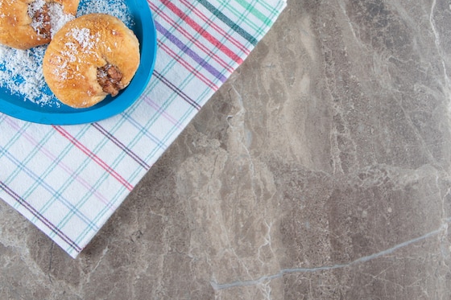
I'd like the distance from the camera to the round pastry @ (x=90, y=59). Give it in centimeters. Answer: 55.7 cm
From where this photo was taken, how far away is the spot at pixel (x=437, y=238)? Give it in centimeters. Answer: 69.0 cm
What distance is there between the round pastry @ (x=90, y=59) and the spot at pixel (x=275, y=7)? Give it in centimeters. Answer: 19.2 cm
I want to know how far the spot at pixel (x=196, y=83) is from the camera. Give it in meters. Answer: 0.633 m
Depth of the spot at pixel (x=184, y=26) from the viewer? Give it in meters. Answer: 0.634 m
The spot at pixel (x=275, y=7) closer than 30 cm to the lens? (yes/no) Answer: no
